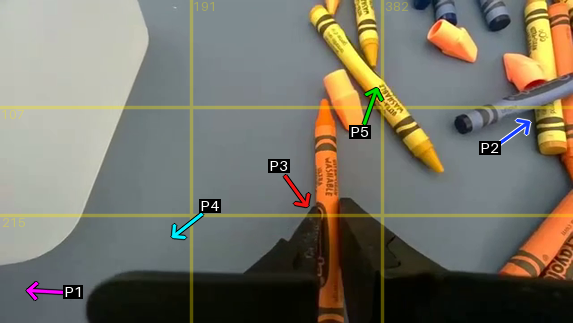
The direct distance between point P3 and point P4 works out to 5 cm.
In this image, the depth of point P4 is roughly 10 cm.
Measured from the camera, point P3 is 10 cm away.
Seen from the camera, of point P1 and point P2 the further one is point P2.
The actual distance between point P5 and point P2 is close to 6 cm.
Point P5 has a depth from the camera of 11 cm.
